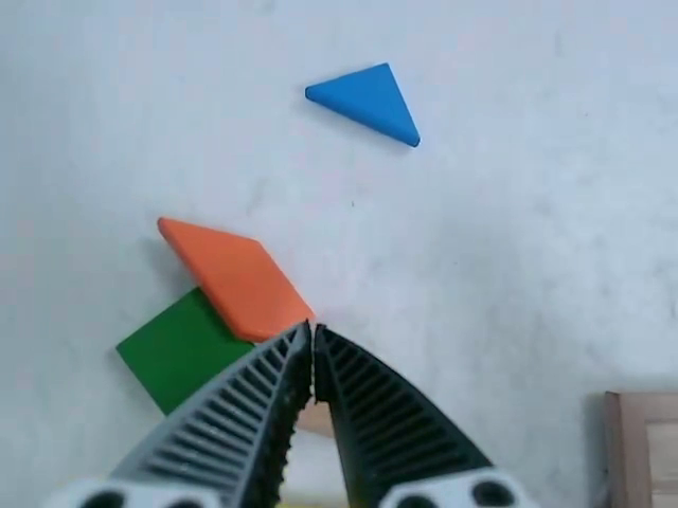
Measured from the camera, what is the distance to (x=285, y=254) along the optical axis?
0.563 ft

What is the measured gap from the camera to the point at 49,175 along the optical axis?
17.0cm

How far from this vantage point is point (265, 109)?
180mm

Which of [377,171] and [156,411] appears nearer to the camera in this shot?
[156,411]

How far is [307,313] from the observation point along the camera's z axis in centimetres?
16.1

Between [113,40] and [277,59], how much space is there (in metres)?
0.061

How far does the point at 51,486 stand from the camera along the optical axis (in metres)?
0.153

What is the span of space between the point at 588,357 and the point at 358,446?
0.402 feet

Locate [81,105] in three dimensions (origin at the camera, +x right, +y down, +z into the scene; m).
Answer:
(-0.094, -0.054, 0.175)

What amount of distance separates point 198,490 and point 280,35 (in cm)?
16.5

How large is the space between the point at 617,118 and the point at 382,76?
0.318 feet

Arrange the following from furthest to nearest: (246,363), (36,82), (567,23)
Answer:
1. (567,23)
2. (36,82)
3. (246,363)

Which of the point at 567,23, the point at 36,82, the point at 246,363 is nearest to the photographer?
the point at 246,363

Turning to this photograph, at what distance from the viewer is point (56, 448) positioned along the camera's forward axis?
0.155 meters

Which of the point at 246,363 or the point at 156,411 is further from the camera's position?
the point at 156,411

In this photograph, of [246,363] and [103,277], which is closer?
[246,363]

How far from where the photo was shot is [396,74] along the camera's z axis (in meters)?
0.187

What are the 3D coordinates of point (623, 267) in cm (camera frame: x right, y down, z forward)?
(10.8, 0.5, 18.2)

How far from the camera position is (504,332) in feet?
0.570

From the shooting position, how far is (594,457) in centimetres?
16.9

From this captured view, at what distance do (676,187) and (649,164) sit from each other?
0.014 m

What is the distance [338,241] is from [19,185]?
11.4 cm

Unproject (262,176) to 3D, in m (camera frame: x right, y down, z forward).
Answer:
(-0.028, -0.029, 0.176)
